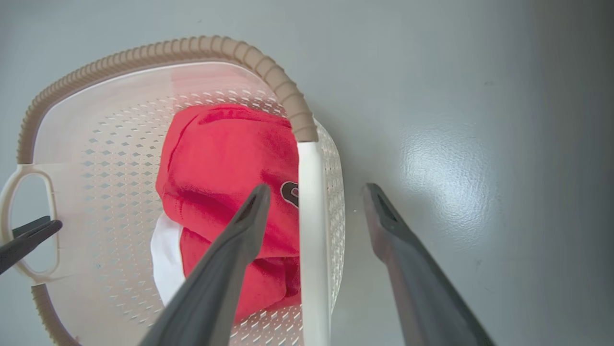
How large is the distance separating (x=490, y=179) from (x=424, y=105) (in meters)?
0.087

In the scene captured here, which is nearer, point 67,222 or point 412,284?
point 412,284

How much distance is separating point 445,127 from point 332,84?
11.2 cm

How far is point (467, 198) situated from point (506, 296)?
0.307ft

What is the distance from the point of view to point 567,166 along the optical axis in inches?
7.06

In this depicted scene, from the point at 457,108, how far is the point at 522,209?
4.01 inches

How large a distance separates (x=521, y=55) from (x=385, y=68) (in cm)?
10.9

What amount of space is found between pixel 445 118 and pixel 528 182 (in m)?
0.086

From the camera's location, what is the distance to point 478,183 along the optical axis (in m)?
0.206

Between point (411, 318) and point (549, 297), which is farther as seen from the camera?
point (549, 297)

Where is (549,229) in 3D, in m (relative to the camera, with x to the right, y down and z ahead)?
(0.202, 0.047, 0.187)

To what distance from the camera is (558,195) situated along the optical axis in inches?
7.21

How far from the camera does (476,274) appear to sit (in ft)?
0.692

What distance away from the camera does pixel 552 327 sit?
0.620 ft

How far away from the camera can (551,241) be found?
0.613 feet

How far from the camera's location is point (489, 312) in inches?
8.19

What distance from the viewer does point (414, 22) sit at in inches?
8.41

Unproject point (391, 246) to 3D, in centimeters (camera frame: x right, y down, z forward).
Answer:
(2.8, 2.4, 7.6)

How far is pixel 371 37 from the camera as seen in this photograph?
8.72 inches

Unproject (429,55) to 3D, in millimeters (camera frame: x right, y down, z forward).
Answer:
(113, -108, 213)
